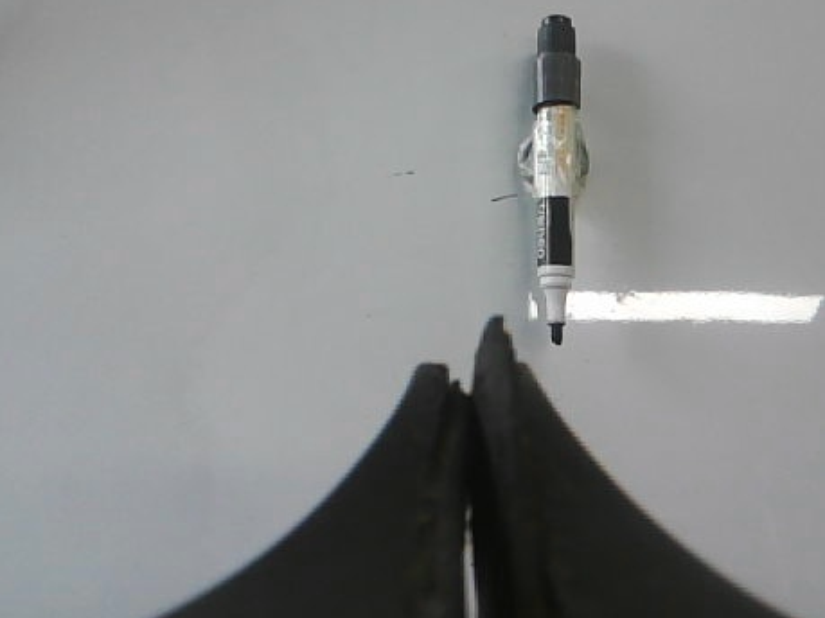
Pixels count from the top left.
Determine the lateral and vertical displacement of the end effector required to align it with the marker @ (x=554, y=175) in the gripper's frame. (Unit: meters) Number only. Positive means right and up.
[+0.03, -0.03]

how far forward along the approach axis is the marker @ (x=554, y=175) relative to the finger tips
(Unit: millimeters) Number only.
237

